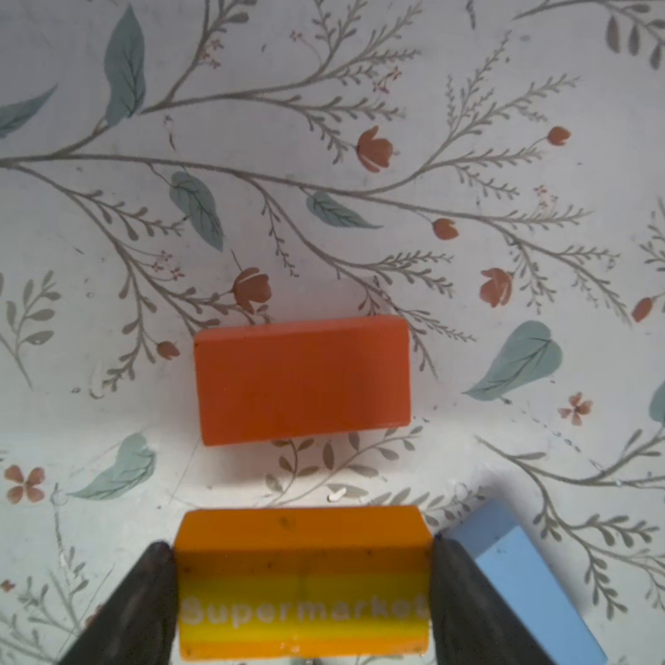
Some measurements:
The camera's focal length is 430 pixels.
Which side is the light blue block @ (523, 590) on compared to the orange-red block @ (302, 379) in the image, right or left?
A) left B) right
B) right
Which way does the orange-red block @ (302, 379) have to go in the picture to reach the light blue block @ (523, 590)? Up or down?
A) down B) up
A) down
